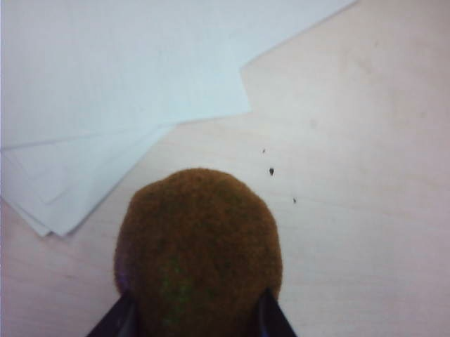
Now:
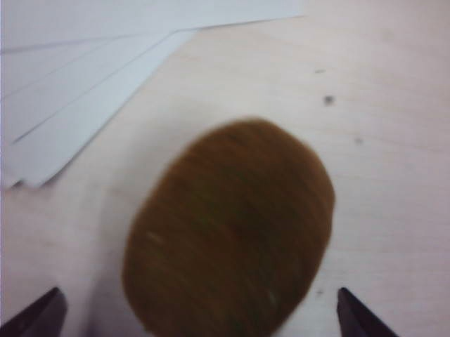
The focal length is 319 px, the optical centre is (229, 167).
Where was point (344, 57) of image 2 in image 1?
[284, 140]
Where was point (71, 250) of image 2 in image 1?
[83, 282]
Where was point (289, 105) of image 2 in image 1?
[243, 175]
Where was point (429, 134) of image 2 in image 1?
[349, 194]
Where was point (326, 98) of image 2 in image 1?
[270, 170]
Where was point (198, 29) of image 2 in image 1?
[179, 124]
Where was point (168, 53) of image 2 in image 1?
[157, 141]
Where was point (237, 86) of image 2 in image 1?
[206, 162]
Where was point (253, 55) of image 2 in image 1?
[217, 141]
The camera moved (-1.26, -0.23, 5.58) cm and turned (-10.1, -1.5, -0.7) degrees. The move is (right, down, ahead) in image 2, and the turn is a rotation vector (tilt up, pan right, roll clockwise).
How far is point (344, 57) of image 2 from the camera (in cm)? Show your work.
Same point in image 1: (284, 140)
Lens distortion: small
Without the rotation = (284, 140) rotated by (10.1, 1.5, 0.7) degrees = (295, 82)
Shift in x = 295 − 344 = -49 px
Pixels from centre = 295 − 229 = 66 px
Depth = (focal length × move right − pixels from centre × move ahead) ÷ shift = (319 × (-1.26) − 66 × 5.58) ÷ (-49) = (-401.94 − 368.28) ÷ (-49) = -770.22 ÷ (-49) = 15.7 cm
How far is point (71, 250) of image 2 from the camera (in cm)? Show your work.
Same point in image 1: (83, 282)
Lens distortion: small
Without the rotation = (83, 282) rotated by (10.1, 1.5, 0.7) degrees = (98, 219)
Shift in y = 219 − 250 = -31 px
Pixels from centre = 219 − 167 = 52 px
Depth = (focal length × move down − pixels from centre × move ahead) ÷ shift = (319 × (-0.23) − 52 × 5.58) ÷ (-31) = (-73.37 − 290.16) ÷ (-31) = -363.53 ÷ (-31) = 11.7 cm
